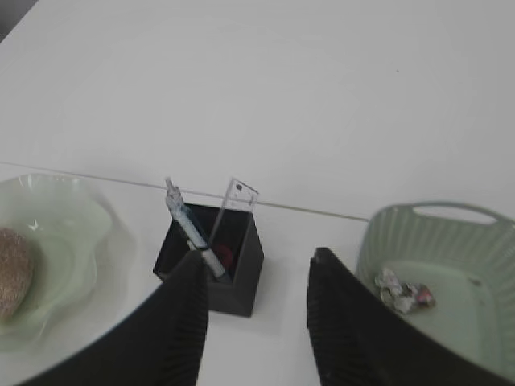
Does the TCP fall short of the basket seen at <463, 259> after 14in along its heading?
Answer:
no
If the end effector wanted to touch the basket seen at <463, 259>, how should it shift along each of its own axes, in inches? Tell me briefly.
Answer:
It's 8.4in right, 6.6in down and 8.8in forward in the gripper's frame.
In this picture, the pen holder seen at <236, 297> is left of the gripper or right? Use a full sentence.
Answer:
The pen holder seen at <236, 297> is positioned to the gripper's left.
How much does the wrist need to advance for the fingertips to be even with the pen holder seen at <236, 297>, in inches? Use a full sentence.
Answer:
Moving straight along its axis, the tool tip reaches the level of the pen holder seen at <236, 297> after 6.9in.
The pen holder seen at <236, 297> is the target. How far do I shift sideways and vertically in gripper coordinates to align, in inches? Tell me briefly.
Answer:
You'd move 0.5in left and 6.6in down.
